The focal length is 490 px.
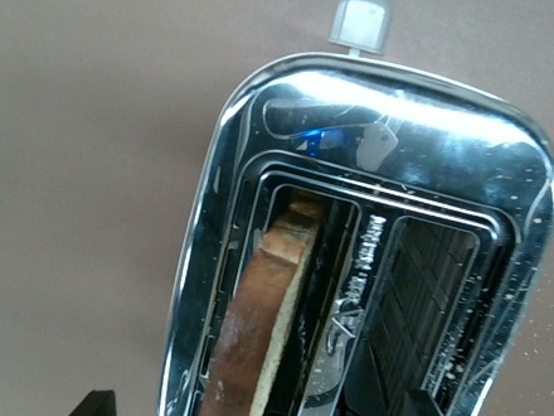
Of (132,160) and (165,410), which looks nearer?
(165,410)

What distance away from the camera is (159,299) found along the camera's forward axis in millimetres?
422

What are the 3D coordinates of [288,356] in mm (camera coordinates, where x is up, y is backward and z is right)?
(-71, -231, 6)

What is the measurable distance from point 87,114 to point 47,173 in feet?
0.200

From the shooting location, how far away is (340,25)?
23.0 cm

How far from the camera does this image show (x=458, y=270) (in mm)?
212

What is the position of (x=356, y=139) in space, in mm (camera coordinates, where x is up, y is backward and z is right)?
(27, -192, 32)

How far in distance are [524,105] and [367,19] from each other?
0.641 feet

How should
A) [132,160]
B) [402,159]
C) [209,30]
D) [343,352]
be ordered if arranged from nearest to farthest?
[402,159]
[343,352]
[209,30]
[132,160]

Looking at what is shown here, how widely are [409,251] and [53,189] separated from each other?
29.2 cm

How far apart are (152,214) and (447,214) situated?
0.266m

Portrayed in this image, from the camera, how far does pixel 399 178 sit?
0.195 metres

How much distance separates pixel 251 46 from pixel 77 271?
237 millimetres

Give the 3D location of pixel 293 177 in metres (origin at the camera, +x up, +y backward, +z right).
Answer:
(0.013, -0.200, 0.007)

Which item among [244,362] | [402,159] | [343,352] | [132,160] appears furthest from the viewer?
[132,160]

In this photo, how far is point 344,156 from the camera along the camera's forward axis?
194 mm

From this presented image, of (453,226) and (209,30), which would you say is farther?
(209,30)

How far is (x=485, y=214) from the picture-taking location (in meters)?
0.198

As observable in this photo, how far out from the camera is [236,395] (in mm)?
171

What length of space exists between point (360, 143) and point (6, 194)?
0.333 metres

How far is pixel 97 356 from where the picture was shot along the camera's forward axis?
0.441 metres

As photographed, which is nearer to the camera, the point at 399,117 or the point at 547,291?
the point at 399,117

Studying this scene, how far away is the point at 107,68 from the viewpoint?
37.4cm
